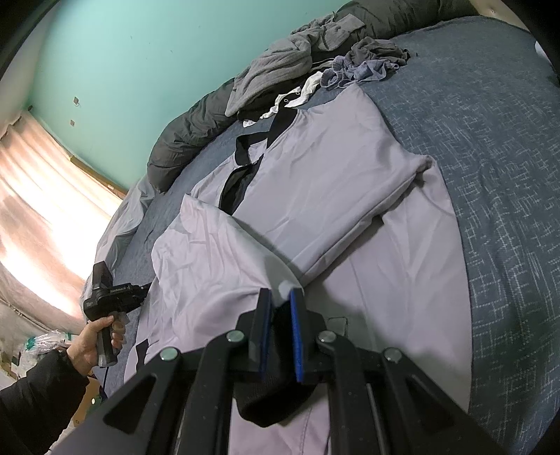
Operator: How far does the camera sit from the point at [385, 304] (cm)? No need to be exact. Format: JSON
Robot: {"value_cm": 13}
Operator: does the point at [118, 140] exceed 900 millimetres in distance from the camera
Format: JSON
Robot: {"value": true}
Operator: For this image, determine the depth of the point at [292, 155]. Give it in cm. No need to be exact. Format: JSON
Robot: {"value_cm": 28}
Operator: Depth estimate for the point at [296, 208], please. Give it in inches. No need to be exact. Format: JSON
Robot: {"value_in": 9}
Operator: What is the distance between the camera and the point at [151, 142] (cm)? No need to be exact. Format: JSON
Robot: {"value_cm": 128}
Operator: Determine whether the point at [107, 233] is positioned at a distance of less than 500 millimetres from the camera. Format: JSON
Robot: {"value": false}
